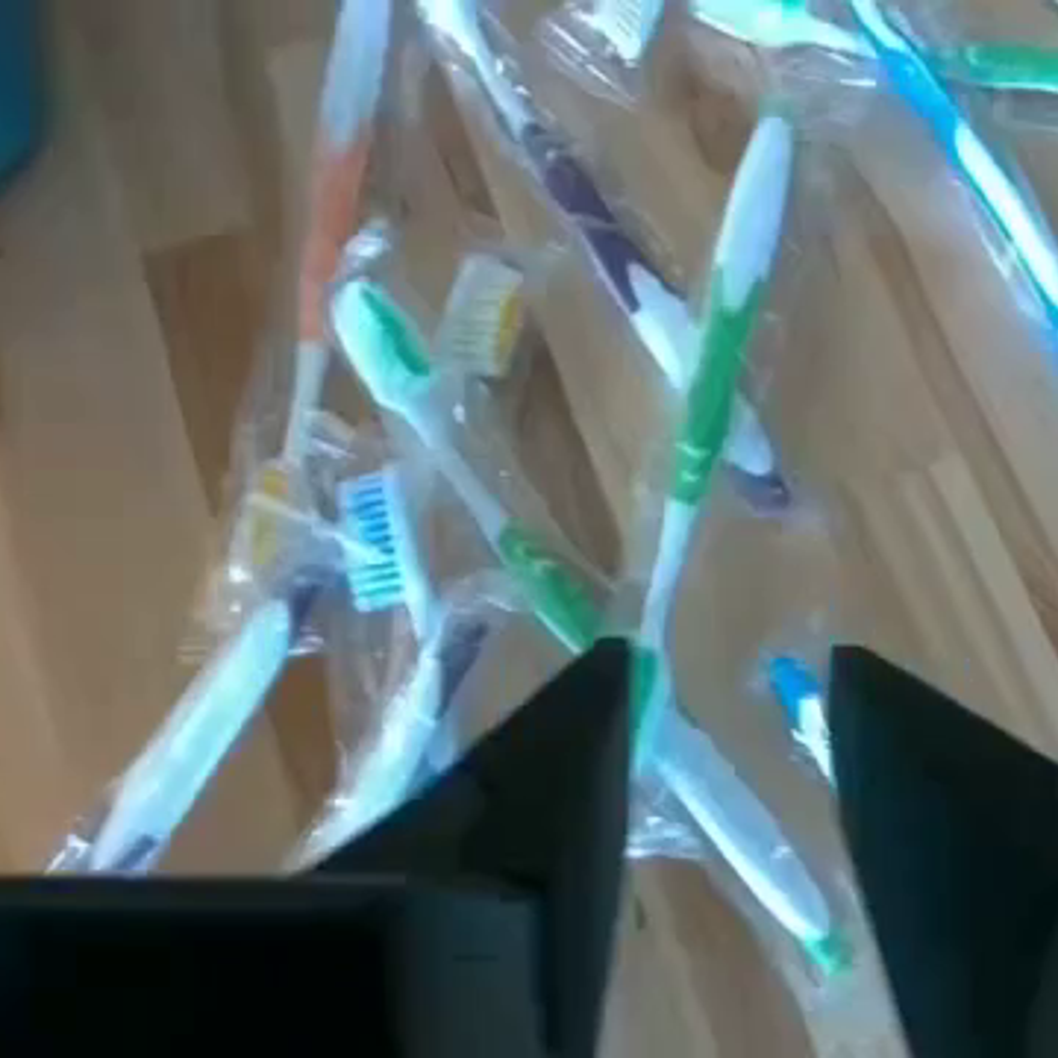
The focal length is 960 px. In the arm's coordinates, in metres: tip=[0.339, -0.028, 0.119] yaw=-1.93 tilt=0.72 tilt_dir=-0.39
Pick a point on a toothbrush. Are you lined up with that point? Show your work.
Toothbrush: at (1003, 195)
Spot straight below the gripper: (684, 796)
Offset right in the image ≈ 0.084 m
Offset up in the image ≈ 0.149 m
Image right, in the arm's axes = (cos(yaw), sin(yaw)) = (cos(-1.93), sin(-1.93)) = (-0.352, -0.936)
Image up, in the arm's axes = (-sin(yaw), cos(yaw)) = (0.936, -0.352)
Move = offset right · image right + offset up · image up = 0.084 · (-0.352, -0.936) + 0.149 · (0.936, -0.352) = (0.110, -0.131) m
Target = tip + move = (0.339, -0.028) + (0.110, -0.131) = (0.449, -0.159) m
Distance to move = √(0.110² + (-0.131)²) = 0.171 m
Lined up (within 0.02 m)? 0.171 ≥ 0.02, so no
